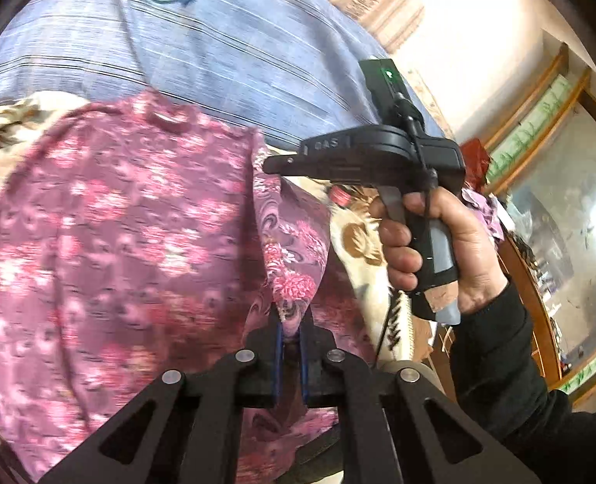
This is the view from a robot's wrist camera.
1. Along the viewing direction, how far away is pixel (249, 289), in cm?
Roughly 25.2 cm.
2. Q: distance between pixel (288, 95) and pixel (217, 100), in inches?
I'd say 5.9 in.
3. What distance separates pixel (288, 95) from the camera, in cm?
43.6 cm or so.
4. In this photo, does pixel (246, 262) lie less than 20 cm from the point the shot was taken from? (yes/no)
No
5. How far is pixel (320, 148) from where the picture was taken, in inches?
Maybe 5.6 in.
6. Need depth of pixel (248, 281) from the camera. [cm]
25.7 cm, roughly.
